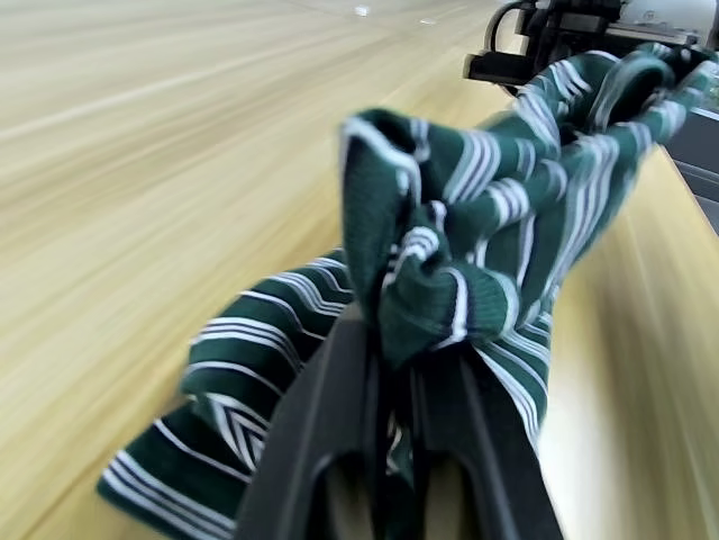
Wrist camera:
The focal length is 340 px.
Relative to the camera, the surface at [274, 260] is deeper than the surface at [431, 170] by 5.5 inches.
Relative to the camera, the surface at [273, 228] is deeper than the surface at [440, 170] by 6.2 inches.
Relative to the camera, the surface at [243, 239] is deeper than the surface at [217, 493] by 4.0 inches.
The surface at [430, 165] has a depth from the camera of 2.8 inches.
